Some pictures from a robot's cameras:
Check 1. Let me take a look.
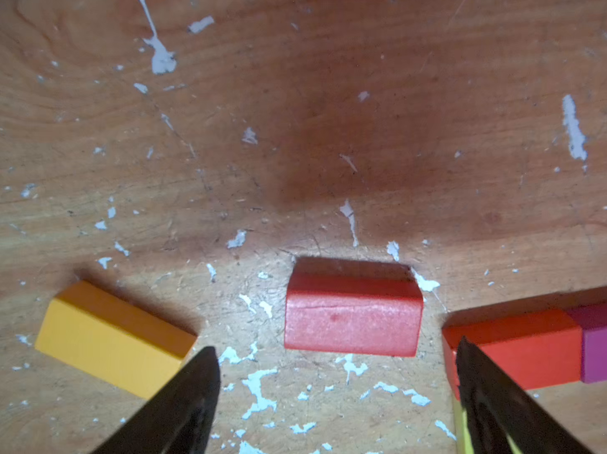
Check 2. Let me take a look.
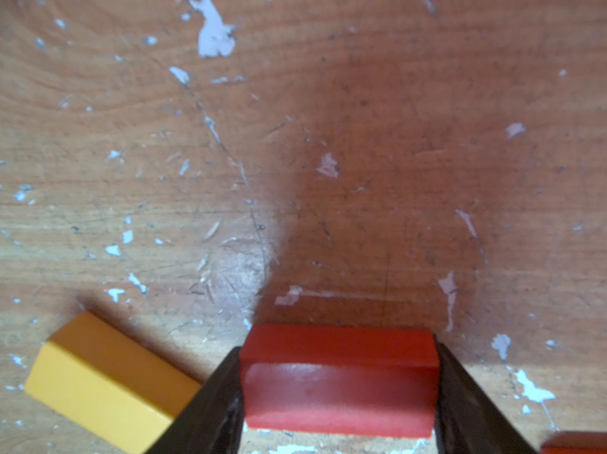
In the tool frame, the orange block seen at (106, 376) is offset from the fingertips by 3 in left, 0 in down and 0 in back.
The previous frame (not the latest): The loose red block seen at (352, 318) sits 1 in from the gripper's fingertips.
